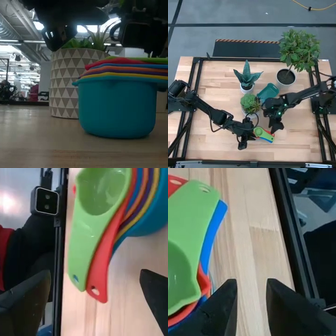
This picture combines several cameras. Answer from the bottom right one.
> Depth check: is the surface at 223,224 in front of the surface at 324,274 from the camera's point of view? Write 1 for yes and 0 for no.
1
> Depth estimate for the black frame rail near 285,222, please. In meters, please. No need to be exact. Tell me briefly.
Roughly 0.32m from the viewpoint.
> Please report the distance between the lens and the surface at 325,308. In meters, please. No need to be exact. Tell me briefly.
Estimated at 0.25m.
> Quick one: depth of the surface at 259,291, in meters? No need to be exact. Tell me briefly.
It's 0.25m away.
